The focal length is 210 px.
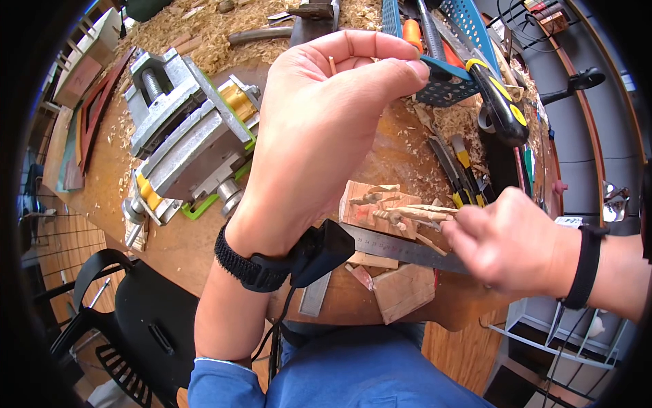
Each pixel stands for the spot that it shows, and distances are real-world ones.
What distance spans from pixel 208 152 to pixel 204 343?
205mm

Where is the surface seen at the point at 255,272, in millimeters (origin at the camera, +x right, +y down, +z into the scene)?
(-44, 42, 121)

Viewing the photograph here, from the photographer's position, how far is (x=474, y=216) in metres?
0.135

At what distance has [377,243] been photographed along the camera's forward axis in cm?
25.9

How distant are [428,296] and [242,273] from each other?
27.5 centimetres

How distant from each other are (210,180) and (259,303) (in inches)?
4.99

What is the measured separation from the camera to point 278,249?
123 mm

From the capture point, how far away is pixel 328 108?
0.236ft

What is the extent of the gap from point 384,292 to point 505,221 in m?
0.193

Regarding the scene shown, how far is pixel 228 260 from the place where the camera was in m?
0.118

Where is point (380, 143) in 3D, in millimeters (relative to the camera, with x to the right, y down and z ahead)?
(73, -83, 270)

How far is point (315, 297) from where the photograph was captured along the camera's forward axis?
0.810ft

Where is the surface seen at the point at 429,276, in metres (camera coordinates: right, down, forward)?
(0.152, 0.107, 0.269)

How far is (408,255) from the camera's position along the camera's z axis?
26.5 cm

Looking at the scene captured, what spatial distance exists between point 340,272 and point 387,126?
20.9 cm

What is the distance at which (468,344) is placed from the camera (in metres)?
1.233

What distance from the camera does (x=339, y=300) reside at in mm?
257
